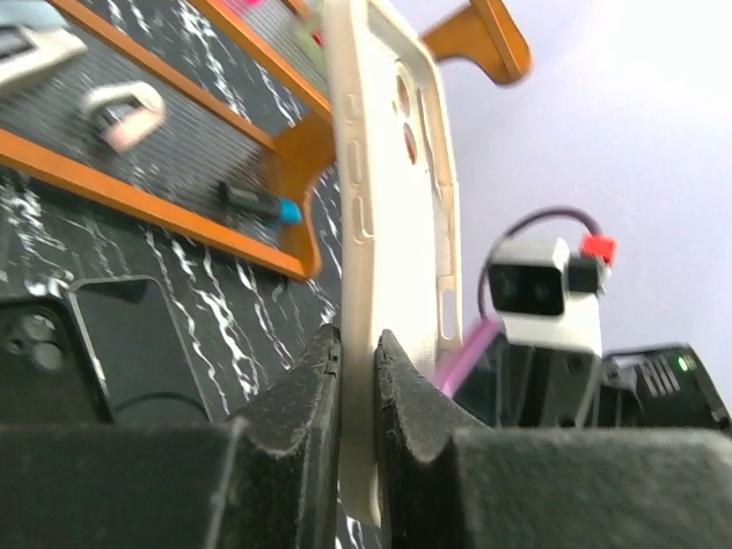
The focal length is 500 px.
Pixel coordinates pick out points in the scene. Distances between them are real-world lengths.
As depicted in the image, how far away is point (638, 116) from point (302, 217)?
47.1 centimetres

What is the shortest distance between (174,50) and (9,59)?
0.883 feet

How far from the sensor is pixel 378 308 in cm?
12.7

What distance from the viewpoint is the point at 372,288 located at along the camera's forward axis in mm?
126

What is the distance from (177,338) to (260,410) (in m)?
0.299

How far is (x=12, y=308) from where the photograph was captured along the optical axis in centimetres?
26.9

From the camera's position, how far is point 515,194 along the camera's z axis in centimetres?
73.1

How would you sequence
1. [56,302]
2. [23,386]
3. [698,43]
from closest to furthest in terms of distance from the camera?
[23,386]
[56,302]
[698,43]

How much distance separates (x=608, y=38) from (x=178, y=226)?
0.618 m

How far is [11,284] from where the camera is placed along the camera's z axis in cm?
27.9

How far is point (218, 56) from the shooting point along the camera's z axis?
24.28 inches

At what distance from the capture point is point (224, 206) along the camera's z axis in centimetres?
47.1

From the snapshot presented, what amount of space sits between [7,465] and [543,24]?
31.93 inches

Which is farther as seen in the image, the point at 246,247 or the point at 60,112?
the point at 246,247

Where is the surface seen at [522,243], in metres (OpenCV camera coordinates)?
(0.089, -0.017, 0.282)

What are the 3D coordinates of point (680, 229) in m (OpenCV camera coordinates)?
(0.411, -0.058, 0.649)

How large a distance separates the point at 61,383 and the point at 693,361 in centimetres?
36.6

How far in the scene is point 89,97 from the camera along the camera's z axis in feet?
1.130

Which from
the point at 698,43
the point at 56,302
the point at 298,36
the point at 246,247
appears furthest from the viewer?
the point at 698,43

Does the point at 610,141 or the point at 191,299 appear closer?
the point at 191,299

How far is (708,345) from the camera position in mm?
642

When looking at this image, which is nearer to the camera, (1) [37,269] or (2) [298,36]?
(1) [37,269]

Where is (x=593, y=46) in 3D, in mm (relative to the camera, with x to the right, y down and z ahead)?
(311, -310, 680)
